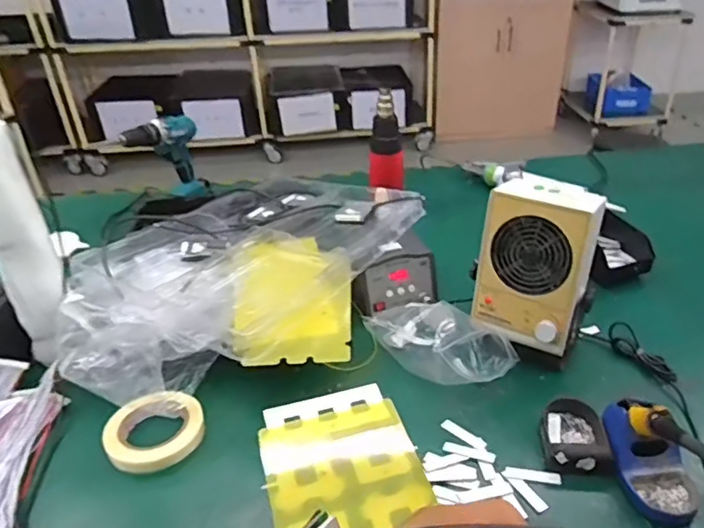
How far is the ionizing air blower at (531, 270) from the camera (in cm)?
81.8
